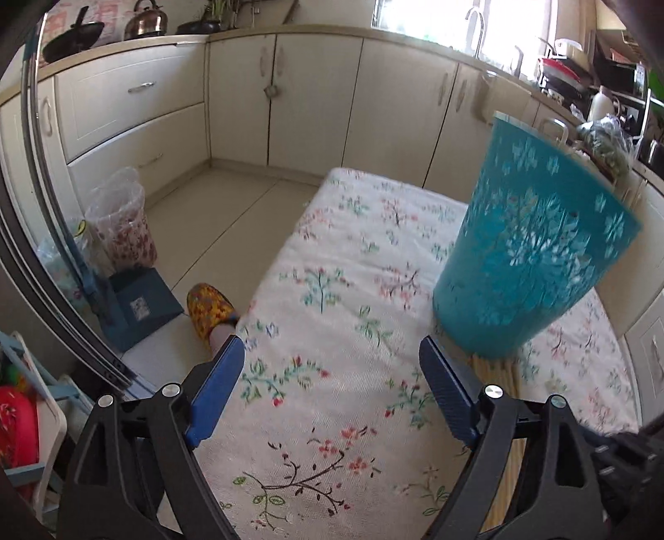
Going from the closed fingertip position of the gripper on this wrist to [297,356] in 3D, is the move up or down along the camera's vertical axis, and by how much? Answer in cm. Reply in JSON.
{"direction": "down", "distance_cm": 2.1}

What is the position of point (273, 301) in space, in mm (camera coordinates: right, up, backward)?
(-42, -24, -187)

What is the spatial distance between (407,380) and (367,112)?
1029 mm

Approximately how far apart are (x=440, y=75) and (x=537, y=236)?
3.213 ft

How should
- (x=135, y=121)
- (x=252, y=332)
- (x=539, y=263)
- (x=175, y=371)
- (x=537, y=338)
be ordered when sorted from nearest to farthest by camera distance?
(x=539, y=263), (x=252, y=332), (x=537, y=338), (x=175, y=371), (x=135, y=121)

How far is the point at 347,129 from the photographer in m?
0.965

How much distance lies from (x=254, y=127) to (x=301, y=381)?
4.022ft

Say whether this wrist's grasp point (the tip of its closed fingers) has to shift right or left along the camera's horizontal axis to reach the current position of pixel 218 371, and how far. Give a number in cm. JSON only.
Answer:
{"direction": "left", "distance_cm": 4.3}

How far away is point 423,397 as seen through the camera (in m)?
0.148

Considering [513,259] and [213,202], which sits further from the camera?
[213,202]

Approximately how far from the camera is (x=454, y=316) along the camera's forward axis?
18.0 cm

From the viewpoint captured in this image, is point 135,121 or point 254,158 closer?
point 135,121

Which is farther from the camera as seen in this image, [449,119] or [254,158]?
[254,158]

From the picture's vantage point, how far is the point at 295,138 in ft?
3.444

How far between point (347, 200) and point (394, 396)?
0.230 metres

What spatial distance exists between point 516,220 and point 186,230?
104.3 cm

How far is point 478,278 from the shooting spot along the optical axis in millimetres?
149

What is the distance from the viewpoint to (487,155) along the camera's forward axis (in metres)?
0.133

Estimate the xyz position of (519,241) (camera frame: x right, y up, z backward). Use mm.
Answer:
(106, 16, -114)

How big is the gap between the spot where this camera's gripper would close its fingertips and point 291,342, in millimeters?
46

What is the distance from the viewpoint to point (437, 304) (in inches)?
7.99

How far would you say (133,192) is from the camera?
574mm

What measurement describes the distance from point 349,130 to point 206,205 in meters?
0.703

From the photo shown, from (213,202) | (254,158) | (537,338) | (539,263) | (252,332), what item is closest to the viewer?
(539,263)

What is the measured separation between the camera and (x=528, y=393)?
15.0 centimetres

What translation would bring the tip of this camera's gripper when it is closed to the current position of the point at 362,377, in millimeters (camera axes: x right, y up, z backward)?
(22, -35, -24)

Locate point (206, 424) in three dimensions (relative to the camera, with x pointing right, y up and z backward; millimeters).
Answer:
(-42, -52, -67)
